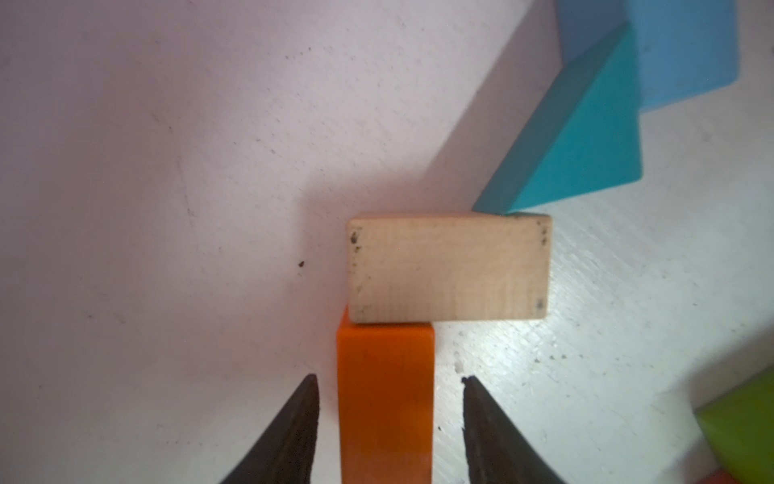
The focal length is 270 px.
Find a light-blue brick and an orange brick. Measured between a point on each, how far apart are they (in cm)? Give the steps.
Light-blue brick: at (687, 53), depth ≈ 7.0 cm
Orange brick: at (385, 418), depth ≈ 8.4 cm
Gap in the image plane ≈ 12.5 cm
Depth gap = 8.4 - 7.0 = 1.4 cm
Straight-line distance = √(gap in the image plane² + depth gap²) = √(12.5² + 1.4²) = 12.6 cm
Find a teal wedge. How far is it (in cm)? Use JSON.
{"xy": [585, 146], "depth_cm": 7.3}
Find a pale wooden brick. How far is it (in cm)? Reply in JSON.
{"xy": [448, 267], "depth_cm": 7.8}
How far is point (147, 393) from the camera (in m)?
0.112
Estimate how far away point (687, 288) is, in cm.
10.6
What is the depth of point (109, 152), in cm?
9.9
